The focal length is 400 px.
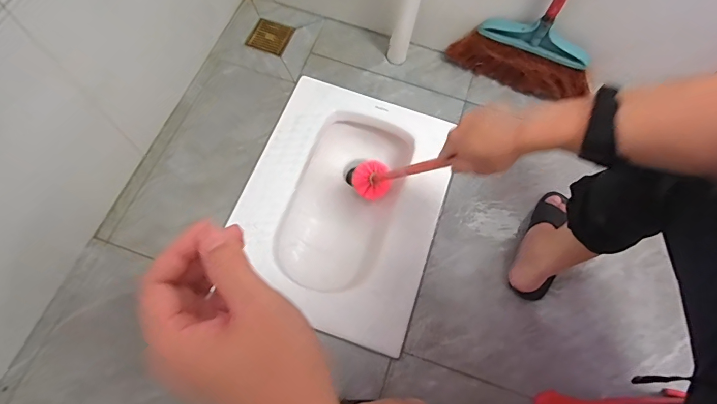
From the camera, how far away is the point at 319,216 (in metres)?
0.964

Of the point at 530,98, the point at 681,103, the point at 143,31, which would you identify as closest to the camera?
the point at 681,103

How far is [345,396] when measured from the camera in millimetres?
713

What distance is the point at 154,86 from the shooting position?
2.819 ft

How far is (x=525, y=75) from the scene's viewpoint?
945 millimetres

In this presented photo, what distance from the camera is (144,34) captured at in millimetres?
841

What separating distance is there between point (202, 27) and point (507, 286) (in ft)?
2.954

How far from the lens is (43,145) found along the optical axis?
690mm

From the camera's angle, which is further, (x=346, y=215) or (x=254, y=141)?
(x=346, y=215)

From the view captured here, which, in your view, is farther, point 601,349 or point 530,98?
point 530,98

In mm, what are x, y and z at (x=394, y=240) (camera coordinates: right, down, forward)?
(74, 80, 825)

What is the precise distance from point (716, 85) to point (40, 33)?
0.933 metres

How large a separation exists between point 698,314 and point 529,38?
25.15 inches

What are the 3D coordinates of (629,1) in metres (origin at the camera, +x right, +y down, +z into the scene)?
(0.540, -0.399, 0.791)

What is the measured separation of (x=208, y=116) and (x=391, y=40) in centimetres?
49.3

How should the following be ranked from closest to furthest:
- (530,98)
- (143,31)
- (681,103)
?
(681,103)
(143,31)
(530,98)

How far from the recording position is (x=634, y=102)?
0.359m

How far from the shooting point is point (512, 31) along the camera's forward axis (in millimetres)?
874

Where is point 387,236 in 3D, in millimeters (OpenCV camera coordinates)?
(60, 72, 828)

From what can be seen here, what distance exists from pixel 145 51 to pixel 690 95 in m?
0.924

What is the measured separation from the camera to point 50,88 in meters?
0.691

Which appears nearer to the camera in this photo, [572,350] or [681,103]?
[681,103]

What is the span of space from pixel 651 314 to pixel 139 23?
120.0cm
